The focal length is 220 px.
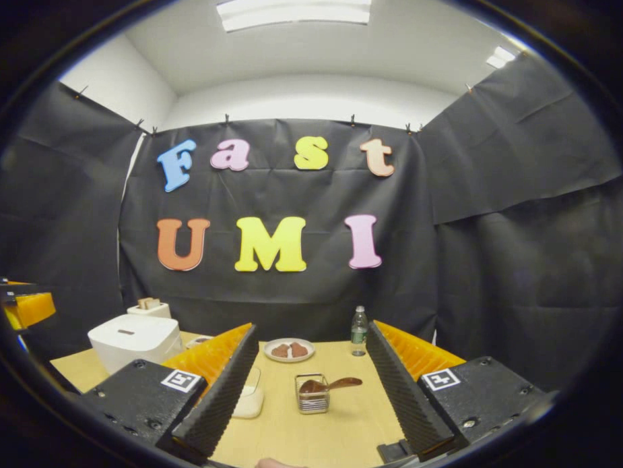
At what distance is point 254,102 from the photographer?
4.601 ft

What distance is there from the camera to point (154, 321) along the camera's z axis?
1.637 ft

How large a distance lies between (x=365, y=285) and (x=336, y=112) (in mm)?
1269

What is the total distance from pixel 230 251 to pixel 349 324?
74.9 cm

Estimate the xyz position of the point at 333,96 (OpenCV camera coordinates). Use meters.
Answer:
(0.174, -1.257, 1.397)

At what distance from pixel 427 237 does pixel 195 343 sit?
51.73 inches

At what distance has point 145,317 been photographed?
1.674 ft

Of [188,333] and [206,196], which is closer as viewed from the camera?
[188,333]

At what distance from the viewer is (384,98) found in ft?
4.704

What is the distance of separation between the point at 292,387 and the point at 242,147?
1.320m

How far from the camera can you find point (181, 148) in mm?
1071

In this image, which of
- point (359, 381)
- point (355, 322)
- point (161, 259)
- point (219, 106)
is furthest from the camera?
point (219, 106)

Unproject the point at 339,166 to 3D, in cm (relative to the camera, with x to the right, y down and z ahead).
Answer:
(16.2, -43.7, 118.6)

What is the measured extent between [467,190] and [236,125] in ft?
4.559

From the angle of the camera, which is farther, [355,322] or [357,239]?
[357,239]

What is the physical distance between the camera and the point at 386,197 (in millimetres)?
1137

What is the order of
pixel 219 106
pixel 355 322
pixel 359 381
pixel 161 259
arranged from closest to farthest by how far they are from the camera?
1. pixel 359 381
2. pixel 355 322
3. pixel 161 259
4. pixel 219 106

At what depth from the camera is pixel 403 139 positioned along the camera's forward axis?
4.072ft

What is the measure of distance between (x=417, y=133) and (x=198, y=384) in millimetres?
1631

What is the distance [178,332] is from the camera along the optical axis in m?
0.508

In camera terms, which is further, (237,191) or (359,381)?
(237,191)

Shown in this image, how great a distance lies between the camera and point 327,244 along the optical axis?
109.3cm

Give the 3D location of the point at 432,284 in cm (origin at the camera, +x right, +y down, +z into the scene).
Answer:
(68.4, 31.3, 105.4)
